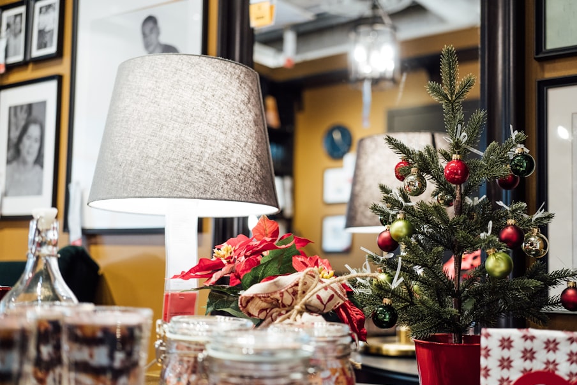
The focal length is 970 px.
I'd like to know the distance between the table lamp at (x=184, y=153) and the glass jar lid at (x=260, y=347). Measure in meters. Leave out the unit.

0.56

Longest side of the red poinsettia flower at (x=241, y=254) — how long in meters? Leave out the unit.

0.21

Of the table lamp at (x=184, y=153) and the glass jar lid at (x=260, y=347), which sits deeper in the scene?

table lamp

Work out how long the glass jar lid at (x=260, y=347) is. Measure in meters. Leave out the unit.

0.11

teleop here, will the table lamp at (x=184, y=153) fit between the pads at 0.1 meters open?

No

